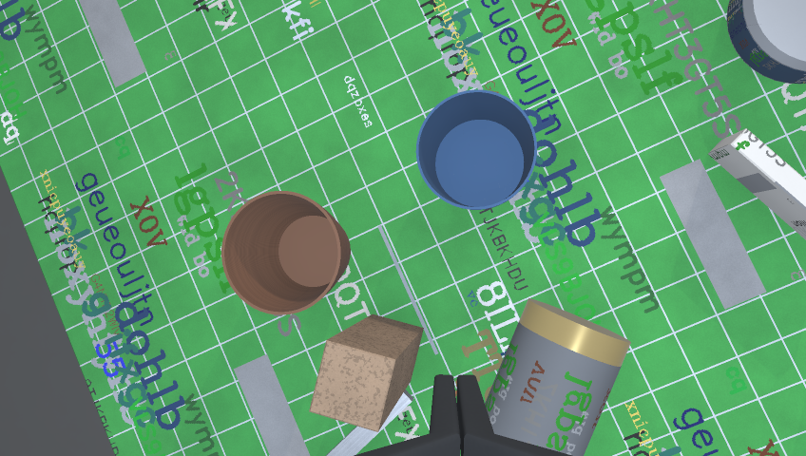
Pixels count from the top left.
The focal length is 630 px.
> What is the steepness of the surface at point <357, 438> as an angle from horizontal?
0°.
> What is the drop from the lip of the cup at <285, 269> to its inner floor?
6.5 cm.
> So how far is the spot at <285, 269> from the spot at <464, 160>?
14.3 cm.
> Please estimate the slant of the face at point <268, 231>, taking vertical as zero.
10°.
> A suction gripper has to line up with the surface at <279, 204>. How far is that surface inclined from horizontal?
81°.
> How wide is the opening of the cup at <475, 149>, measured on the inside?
6.6 cm.
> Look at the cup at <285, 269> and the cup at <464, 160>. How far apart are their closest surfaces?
5.8 cm.
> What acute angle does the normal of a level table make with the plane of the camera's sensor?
81°.
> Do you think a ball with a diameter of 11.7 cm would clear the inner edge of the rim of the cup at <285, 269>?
No.
